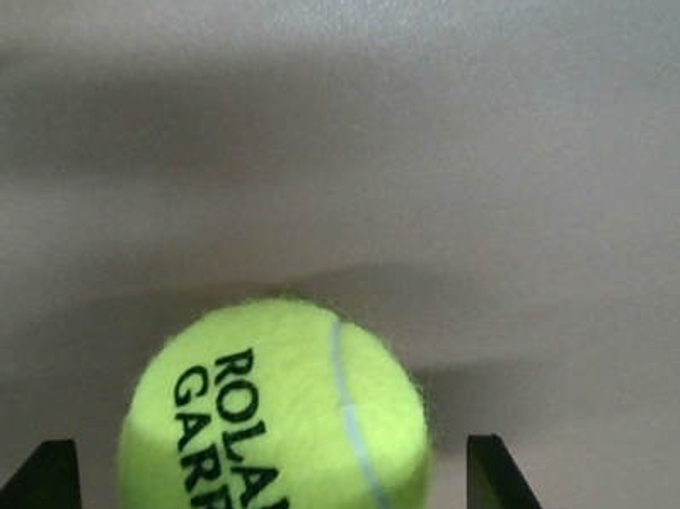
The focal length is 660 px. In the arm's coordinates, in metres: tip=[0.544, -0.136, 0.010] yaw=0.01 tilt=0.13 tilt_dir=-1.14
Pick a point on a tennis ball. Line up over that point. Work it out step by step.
Tennis ball: pixel (273, 467)
Going straight down, the gripper lands at: (274, 455)
Offset right in the image ≈ 0.000 m
Offset up in the image ≈ 0.025 m
Image right, in the arm's axes = (cos(yaw), sin(yaw)) = (cos(0.01), sin(0.01)) = (1.000, 0.010)
Image up, in the arm's axes = (-sin(yaw), cos(yaw)) = (-0.010, 1.000)
Move = offset right · image right + offset up · image up = 0.000 · (1.000, 0.010) + 0.025 · (-0.010, 1.000) = (0.000, 0.025) m
New position = tip + move = (0.544, -0.136) + (0.000, 0.025) = (0.544, -0.111) m
Length of the move = √(0.000² + 0.025²) = 0.025 m
Lined up already (within 0.02 m)? 0.025 ≥ 0.02, so no
